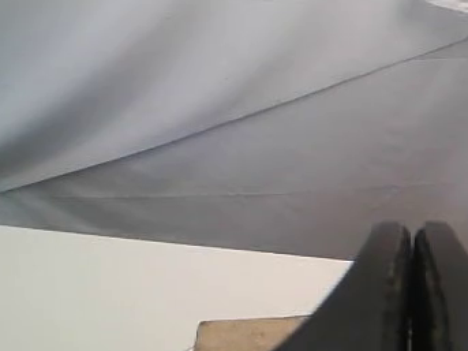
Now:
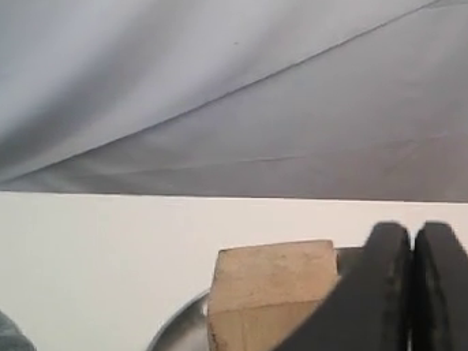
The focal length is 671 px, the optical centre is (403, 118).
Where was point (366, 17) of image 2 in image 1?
[358, 63]
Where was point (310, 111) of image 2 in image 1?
[295, 150]
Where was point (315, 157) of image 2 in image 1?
[296, 196]
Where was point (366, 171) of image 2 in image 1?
[345, 213]
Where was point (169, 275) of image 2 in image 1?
[146, 330]
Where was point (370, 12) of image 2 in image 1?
[362, 59]
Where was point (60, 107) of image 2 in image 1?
[46, 127]
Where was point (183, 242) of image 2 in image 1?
[161, 294]
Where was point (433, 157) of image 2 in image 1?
[413, 205]
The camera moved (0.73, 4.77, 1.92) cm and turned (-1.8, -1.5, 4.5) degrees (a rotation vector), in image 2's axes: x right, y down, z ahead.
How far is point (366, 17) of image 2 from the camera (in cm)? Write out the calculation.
In image 1: (358, 63)
Lens distortion: small
Corrected for the turn = (358, 63) rotated by (1.8, 1.5, -4.5) degrees = (370, 45)
Disparity in y = 45 - 17 = 28 px
Pixels from centre = 45 - 118 = -73 px
Depth = (focal length · move down - pixels from centre · move ahead) / disparity = (671 · 4.77 - (-73) · 1.92) / 28 = (3200.67 - (-140.16)) / 28 = 3340.83 / 28 = 119.3 cm
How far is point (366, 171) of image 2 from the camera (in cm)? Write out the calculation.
In image 1: (345, 213)
Lens distortion: small
Corrected for the turn = (345, 213) rotated by (1.8, 1.5, -4.5) degrees = (370, 195)
Disparity in y = 195 - 171 = 24 px
Pixels from centre = 195 - 118 = 77 px
Depth = (focal length · move down - pixels from centre · move ahead) / disparity = (671 · 4.77 - 77 · 1.92) / 24 = (3200.67 - 147.84) / 24 = 3052.83 / 24 = 127.2 cm
